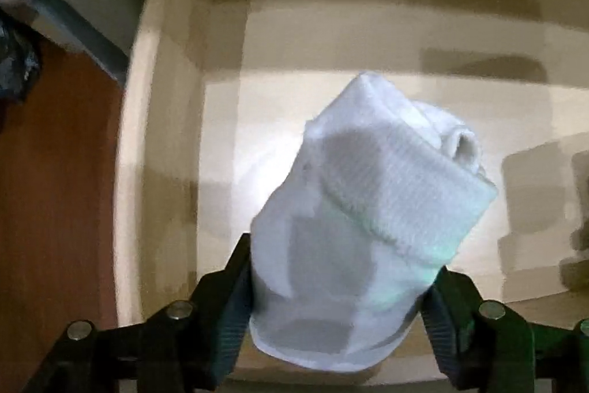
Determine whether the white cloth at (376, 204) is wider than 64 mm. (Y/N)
N

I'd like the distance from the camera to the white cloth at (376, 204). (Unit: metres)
Estimated at 0.085 m.

